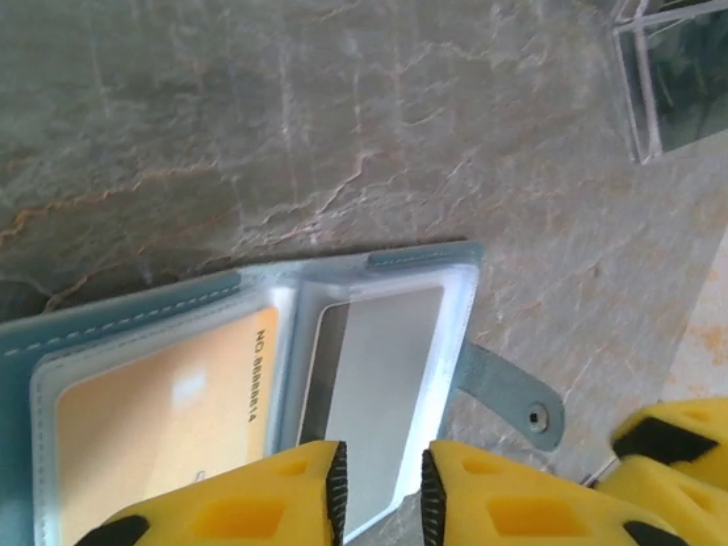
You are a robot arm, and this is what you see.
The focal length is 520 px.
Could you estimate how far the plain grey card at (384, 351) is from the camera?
Around 6.0 inches
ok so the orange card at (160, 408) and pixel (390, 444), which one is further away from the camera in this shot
Pixel (390, 444)
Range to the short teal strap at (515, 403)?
Around 7.2 inches
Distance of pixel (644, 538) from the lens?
Around 2.3 inches
